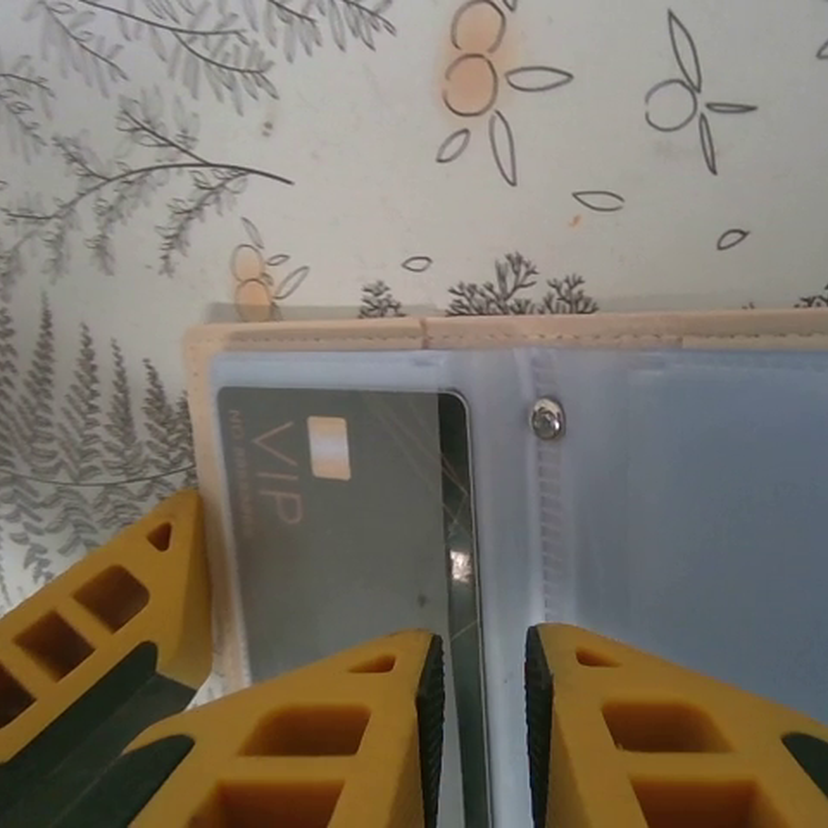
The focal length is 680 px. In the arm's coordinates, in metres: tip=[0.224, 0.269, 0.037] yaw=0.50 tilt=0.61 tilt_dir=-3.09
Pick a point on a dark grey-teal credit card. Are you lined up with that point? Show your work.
Dark grey-teal credit card: at (342, 518)
Spot straight below the gripper: (547, 605)
Gap right in the image ≈ -0.038 m
Gap up in the image ≈ 0.009 m
Image right, in the arm's axes = (cos(yaw), sin(yaw)) = (cos(0.50), sin(0.50)) = (0.878, 0.479)
Image up, in the arm's axes = (-sin(yaw), cos(yaw)) = (-0.479, 0.878)
Move = gap right × image right + gap up × image up = -0.038 × (0.878, 0.479) + 0.009 × (-0.479, 0.878) = (-0.038, -0.010) m
Goal = tip + move = (0.224, 0.269) + (-0.038, -0.010) = (0.186, 0.259) m
Length of the move = √((-0.038)² + (-0.010)²) = 0.039 m
Lined up (within 0.02 m)? 0.039 ≥ 0.02, so no
